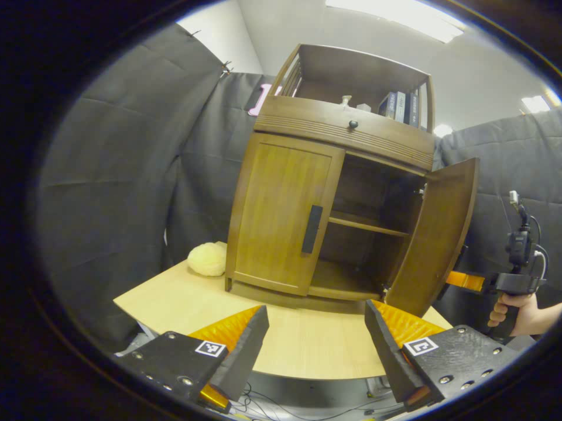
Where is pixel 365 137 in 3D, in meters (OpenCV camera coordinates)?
(0.245, -0.254, 0.484)

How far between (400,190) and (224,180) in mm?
942

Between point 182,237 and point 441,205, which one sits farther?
point 182,237

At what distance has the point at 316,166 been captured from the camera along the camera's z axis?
0.525 metres

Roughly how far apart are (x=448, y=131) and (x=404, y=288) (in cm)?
162.2

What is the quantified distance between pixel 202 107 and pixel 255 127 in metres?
0.820

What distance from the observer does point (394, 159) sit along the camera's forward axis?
1.566 feet

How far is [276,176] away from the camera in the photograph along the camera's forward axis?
0.548 metres

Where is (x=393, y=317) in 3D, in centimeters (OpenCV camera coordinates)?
(7.8, 9.1, 9.7)

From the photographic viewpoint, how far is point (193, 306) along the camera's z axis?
1.616 ft

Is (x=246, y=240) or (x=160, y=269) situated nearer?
(x=246, y=240)

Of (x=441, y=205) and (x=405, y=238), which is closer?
(x=441, y=205)

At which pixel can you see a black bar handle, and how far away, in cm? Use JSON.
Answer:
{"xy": [312, 229], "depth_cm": 52.8}

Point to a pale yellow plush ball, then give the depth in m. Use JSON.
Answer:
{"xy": [207, 261], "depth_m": 0.706}

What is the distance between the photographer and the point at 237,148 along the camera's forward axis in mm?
1073

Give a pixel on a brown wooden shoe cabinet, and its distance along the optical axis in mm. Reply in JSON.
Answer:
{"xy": [344, 131], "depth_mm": 494}

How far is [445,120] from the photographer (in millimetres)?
971

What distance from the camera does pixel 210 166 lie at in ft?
3.485

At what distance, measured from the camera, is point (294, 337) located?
0.410 meters

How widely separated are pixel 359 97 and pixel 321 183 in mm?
703

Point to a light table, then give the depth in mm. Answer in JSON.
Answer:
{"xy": [186, 296], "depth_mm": 535}
